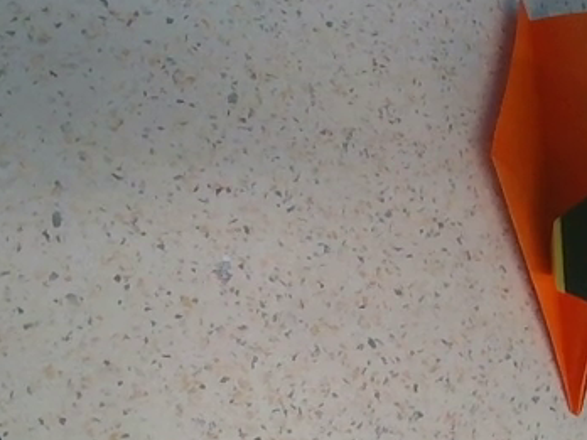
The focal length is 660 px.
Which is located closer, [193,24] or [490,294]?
[193,24]

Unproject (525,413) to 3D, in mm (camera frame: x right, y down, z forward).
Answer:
(112, 93, 310)

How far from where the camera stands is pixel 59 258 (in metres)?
0.231

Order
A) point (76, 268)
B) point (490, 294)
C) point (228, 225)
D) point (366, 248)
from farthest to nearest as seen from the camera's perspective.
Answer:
point (490, 294) > point (366, 248) > point (228, 225) > point (76, 268)

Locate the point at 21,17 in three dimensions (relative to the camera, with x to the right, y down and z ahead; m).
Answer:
(-0.098, -0.073, 0.240)

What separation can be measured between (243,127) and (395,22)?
10.1 centimetres

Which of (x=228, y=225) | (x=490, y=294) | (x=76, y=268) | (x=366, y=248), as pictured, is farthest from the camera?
(x=490, y=294)

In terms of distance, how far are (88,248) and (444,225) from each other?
16.1 cm

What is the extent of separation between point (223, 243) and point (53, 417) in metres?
0.087

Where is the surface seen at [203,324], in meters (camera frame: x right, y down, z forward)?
(-0.034, 0.040, 0.249)

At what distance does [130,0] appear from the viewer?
25.9 cm

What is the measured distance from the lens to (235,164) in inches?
10.48

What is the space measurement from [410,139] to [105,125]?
0.139 m

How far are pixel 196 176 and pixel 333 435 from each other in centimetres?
11.8

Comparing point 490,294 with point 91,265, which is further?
point 490,294

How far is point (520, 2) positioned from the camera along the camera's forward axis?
0.355 meters

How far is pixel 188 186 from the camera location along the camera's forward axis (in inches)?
10.08

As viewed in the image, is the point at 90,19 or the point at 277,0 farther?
the point at 277,0

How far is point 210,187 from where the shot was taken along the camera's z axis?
0.260m

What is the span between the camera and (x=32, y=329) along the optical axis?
0.224 metres

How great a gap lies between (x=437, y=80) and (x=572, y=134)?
7.6 cm

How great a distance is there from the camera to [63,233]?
0.765 feet

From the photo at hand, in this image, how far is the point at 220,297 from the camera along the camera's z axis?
25.4cm
